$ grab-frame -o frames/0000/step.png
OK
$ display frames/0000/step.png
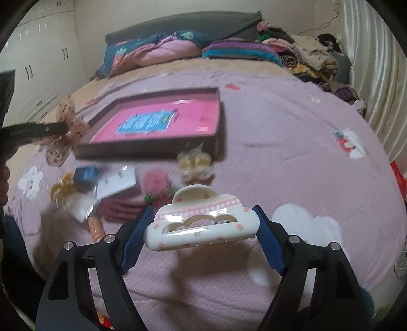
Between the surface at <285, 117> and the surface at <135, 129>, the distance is 12.8 inches.
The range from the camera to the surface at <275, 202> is 6.6 inches.
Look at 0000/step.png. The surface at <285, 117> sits 11.5 inches from the camera.
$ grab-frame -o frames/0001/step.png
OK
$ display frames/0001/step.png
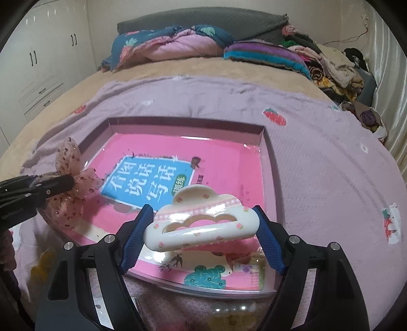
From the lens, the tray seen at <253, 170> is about 8.4 inches away.
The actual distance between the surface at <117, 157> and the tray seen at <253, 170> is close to 8.6 inches.
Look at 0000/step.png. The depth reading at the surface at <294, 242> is 2.5 inches.
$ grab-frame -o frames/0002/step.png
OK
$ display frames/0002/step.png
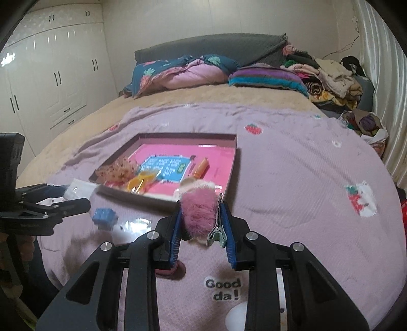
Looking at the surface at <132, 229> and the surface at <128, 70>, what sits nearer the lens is the surface at <132, 229>.
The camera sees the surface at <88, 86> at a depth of 70.5 inches.
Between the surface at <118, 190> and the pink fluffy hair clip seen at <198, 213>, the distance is 8.2 inches.
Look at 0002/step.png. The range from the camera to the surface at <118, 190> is 10.1 inches.
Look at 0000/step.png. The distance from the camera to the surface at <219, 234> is 3.5 inches.
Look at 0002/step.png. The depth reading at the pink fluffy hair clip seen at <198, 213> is 4.4 inches.
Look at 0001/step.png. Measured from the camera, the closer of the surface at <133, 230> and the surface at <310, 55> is the surface at <133, 230>.
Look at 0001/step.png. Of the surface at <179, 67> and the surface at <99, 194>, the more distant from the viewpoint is the surface at <179, 67>.
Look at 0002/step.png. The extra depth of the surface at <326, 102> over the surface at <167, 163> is 28.1 inches.
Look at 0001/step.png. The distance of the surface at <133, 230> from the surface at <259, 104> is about 14.7 inches.
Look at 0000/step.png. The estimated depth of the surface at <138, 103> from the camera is 15.6 inches.
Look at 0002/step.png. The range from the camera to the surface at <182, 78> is 46.5 inches.
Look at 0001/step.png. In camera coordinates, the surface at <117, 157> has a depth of 9.3 inches.
